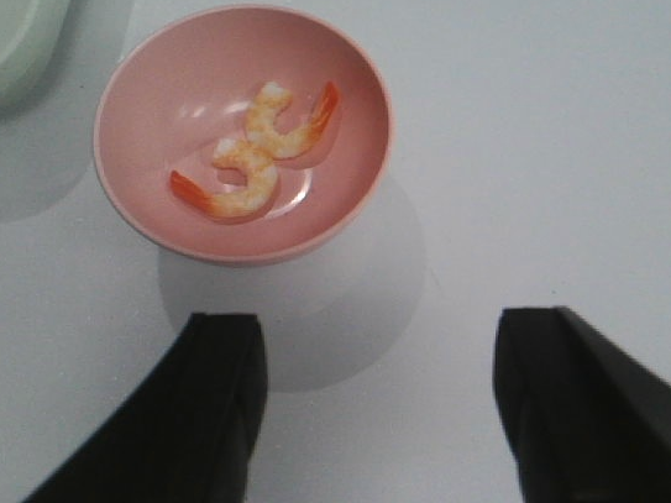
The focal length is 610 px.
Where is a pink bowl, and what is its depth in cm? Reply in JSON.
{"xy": [178, 95], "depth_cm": 31.2}
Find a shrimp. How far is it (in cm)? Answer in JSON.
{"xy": [241, 156], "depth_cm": 31.9}
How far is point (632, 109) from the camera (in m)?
0.364
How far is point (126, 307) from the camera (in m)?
0.300
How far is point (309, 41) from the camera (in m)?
0.313
